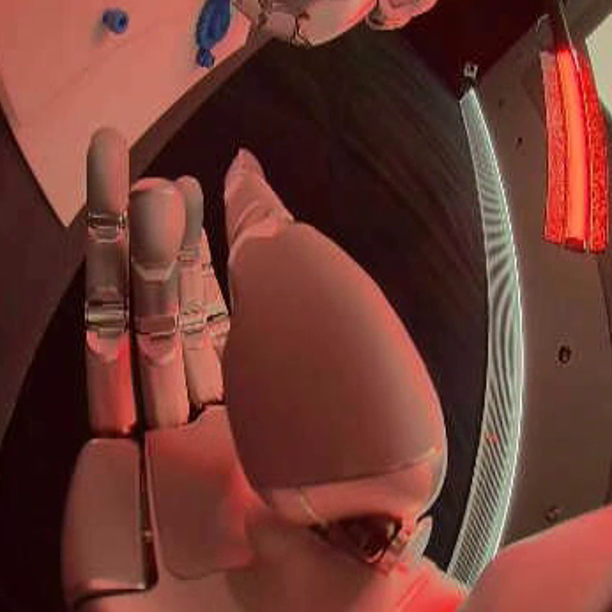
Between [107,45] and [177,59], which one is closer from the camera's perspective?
[107,45]

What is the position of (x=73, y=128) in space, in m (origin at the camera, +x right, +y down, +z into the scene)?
(-0.168, -0.099, 0.094)

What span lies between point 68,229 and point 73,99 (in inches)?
4.83

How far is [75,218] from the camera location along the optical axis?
15.6 cm

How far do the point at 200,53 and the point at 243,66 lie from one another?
0.715 ft

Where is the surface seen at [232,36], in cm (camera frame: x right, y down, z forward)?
(-10.0, -32.7, 24.7)

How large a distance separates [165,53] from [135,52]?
4.8 centimetres

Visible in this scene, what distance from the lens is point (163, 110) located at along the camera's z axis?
20.3cm

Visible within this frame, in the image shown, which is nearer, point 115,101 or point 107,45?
point 107,45

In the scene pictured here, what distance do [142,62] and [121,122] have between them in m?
0.05

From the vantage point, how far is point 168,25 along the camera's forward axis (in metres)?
0.12

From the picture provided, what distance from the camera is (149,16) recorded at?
9.8cm

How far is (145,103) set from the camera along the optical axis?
166mm

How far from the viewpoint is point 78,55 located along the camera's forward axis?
0.209 feet

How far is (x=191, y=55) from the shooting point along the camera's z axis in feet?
0.62

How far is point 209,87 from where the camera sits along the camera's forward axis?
29.6 cm

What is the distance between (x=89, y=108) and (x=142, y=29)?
0.07 metres

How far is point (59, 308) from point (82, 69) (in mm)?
227

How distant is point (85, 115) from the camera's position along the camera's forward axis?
3.94 inches

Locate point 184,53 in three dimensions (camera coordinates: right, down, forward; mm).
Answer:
(-128, -223, 174)
